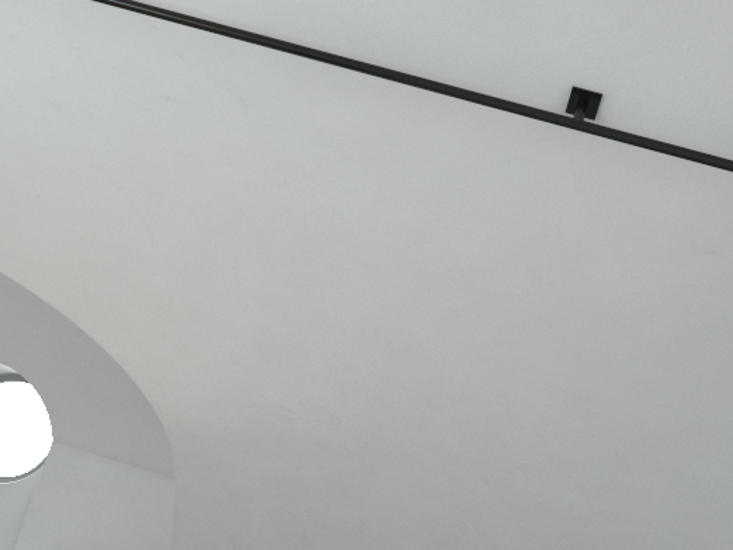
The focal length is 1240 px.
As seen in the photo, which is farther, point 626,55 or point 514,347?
point 514,347

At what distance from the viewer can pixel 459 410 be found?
19.4 ft

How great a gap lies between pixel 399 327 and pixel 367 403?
0.56 m

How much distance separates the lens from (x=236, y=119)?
520 cm

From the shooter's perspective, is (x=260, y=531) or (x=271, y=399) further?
(x=260, y=531)

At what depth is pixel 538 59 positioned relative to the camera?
4641 mm

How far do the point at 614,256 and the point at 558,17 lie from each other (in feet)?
3.59

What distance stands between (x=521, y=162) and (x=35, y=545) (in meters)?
5.40

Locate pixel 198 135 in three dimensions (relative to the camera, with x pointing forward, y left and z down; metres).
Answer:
(5.30, 0.71, -0.59)

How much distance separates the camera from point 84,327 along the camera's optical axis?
247 inches

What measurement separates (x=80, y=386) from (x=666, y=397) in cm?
451

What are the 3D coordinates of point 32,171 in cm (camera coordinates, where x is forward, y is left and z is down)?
(569, 152, -47)

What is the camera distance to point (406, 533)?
21.7ft

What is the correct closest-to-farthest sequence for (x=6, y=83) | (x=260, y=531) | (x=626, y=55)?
(x=626, y=55) < (x=6, y=83) < (x=260, y=531)

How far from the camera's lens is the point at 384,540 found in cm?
670

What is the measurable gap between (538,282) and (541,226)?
298 millimetres

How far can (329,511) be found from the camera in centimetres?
666

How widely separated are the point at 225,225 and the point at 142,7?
1149 mm

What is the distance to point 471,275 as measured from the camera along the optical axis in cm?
538

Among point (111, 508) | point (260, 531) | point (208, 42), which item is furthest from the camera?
point (111, 508)

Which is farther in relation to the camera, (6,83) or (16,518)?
(16,518)

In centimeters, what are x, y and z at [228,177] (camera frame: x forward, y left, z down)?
(540, 60, -42)

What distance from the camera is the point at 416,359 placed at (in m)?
5.79
